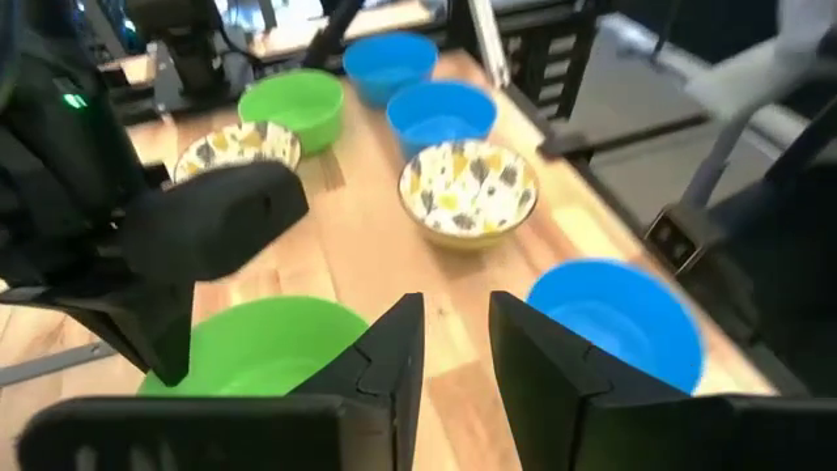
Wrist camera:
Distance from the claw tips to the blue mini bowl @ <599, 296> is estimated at 28.0 centimetres.
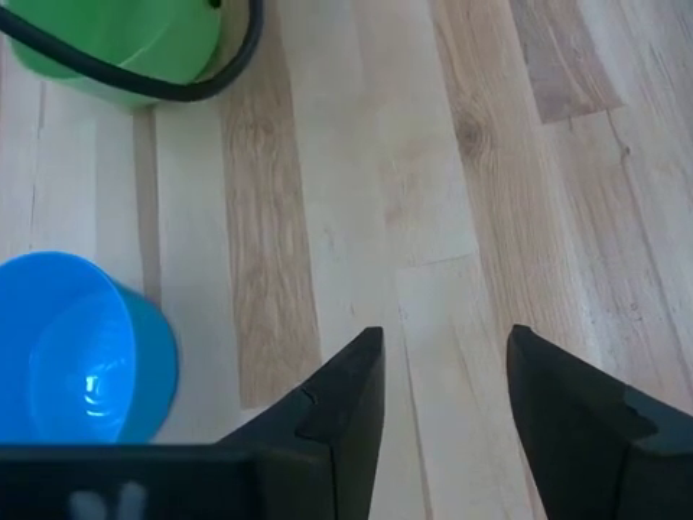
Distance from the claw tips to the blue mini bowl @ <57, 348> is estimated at 25.8 centimetres.
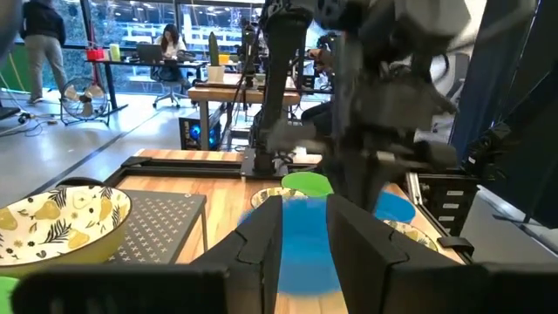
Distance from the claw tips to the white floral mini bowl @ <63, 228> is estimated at 31.1 centimetres.
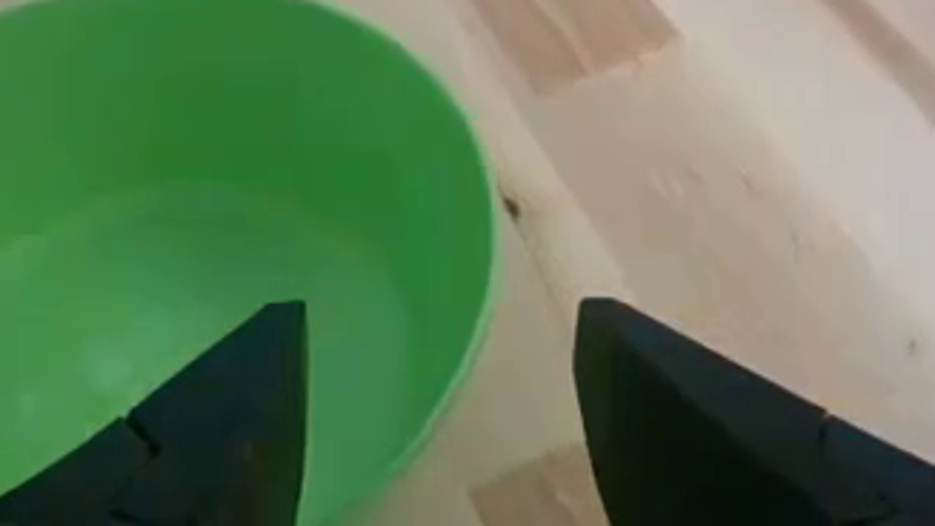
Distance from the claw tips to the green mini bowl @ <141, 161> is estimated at 10.0 centimetres.
